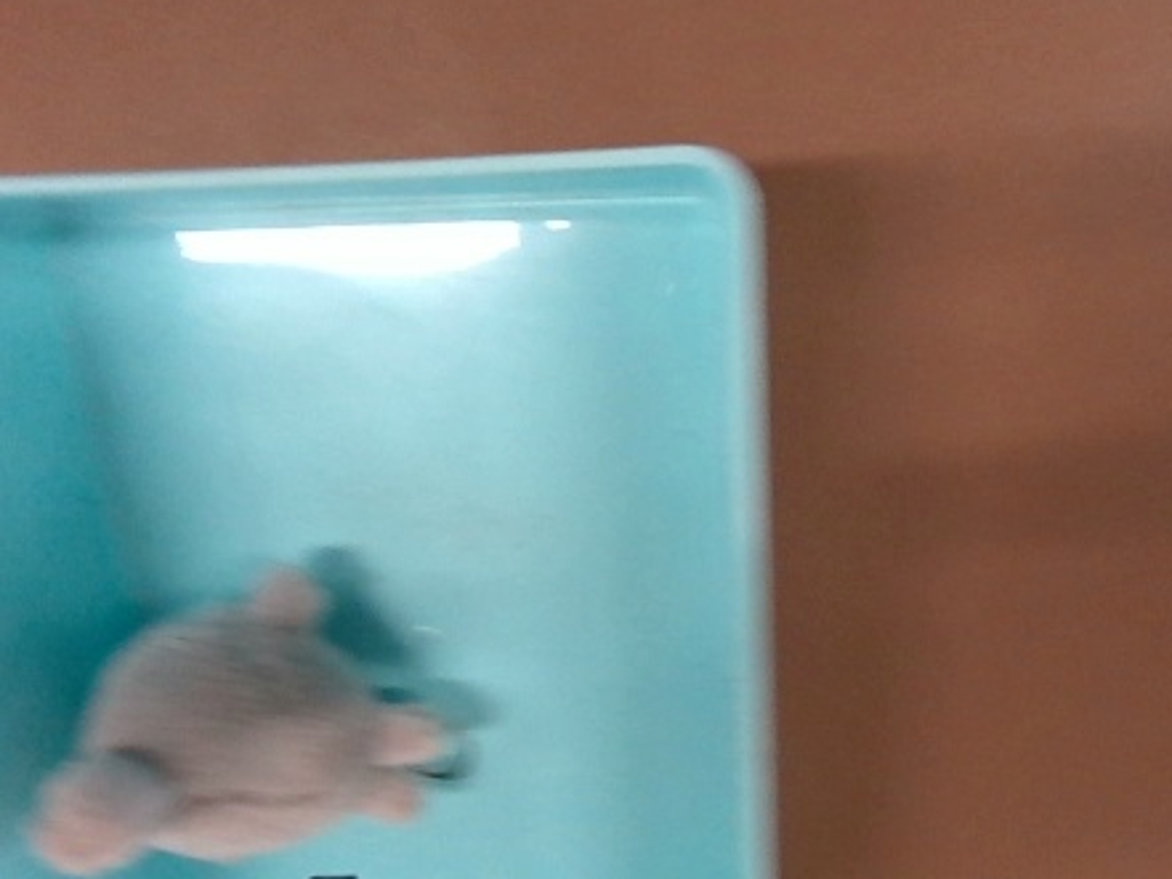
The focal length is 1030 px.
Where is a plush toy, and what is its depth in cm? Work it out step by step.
Position in the image: (235, 736)
Opposite edges: (196, 614), (252, 854)
Apparent span = √((252 − 196)² + (854 − 614)²) = 246 px
True span ≈ 8.1 cm
Depth = focal length × true span ÷ apparent span = 1030 × 8.1 ÷ 246 = 33.9 cm
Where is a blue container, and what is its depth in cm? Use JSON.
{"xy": [477, 378], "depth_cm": 34.5}
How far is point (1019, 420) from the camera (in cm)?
34.7
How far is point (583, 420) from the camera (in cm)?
35.0
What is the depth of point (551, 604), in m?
0.371
